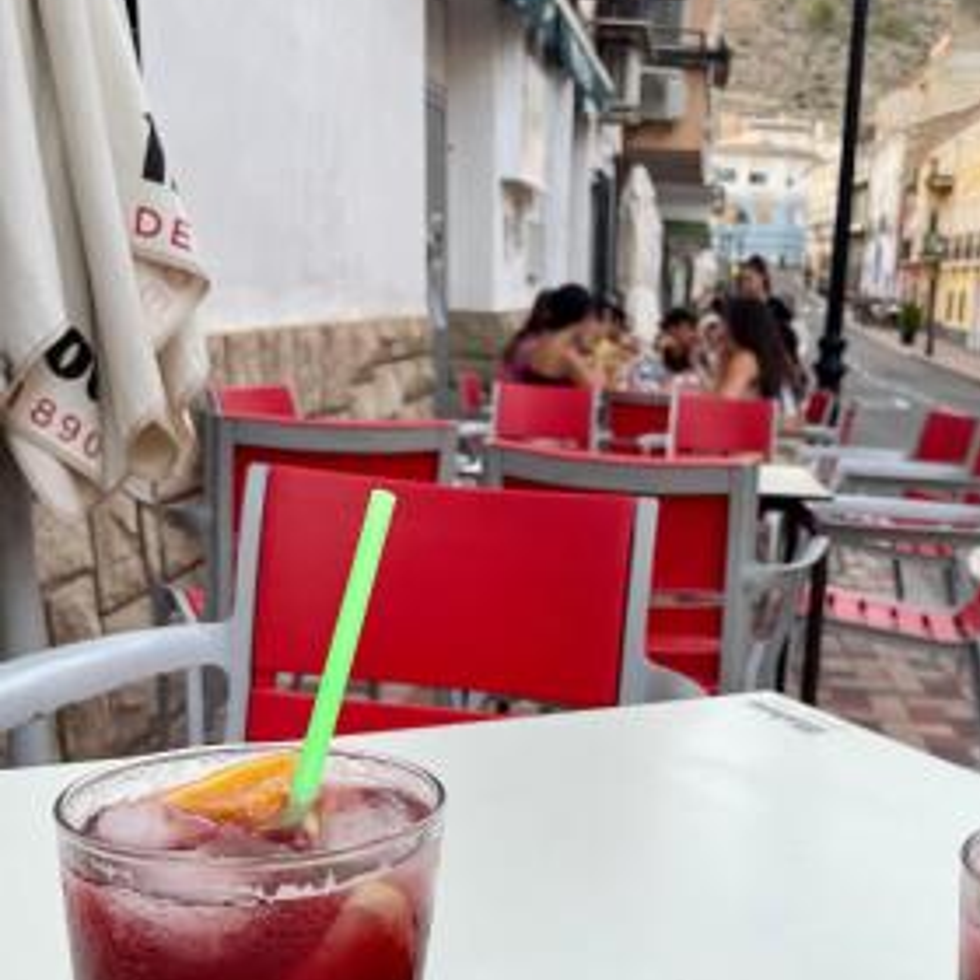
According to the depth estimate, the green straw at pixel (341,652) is 508 mm from the camera.
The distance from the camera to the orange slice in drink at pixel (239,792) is 511 mm.
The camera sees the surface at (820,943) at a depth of 661 mm.
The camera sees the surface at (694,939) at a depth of 658 mm.
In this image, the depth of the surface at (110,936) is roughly 465 mm.
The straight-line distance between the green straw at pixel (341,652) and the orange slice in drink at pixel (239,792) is 43 mm.
